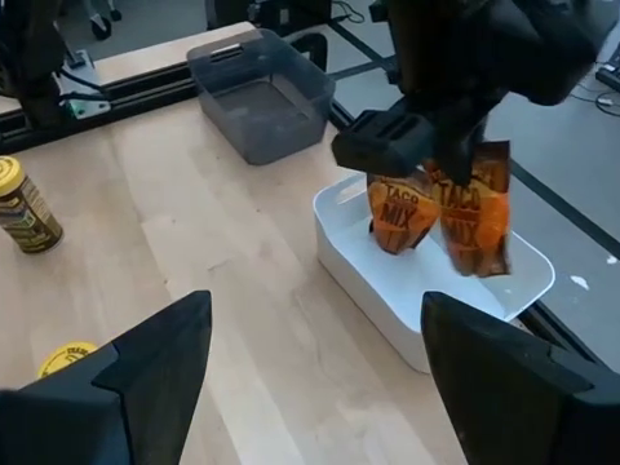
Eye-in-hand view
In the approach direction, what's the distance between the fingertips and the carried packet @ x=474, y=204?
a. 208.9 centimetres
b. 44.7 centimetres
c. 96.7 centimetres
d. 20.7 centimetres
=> d.
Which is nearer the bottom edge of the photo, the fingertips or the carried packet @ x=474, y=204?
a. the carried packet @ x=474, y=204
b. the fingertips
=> b.
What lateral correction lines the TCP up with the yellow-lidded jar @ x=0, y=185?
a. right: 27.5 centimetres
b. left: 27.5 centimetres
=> b.
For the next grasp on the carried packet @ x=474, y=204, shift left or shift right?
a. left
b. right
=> b.
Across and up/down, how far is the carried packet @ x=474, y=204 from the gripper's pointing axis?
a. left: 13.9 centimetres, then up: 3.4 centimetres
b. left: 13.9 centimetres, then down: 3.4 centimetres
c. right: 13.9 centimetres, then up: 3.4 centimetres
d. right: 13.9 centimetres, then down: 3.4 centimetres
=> d.
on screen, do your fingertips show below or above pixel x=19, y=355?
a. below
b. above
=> b.
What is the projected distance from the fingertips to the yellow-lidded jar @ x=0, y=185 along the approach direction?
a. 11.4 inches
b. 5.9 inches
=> a.
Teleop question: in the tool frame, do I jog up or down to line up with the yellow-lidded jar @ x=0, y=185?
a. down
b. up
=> a.
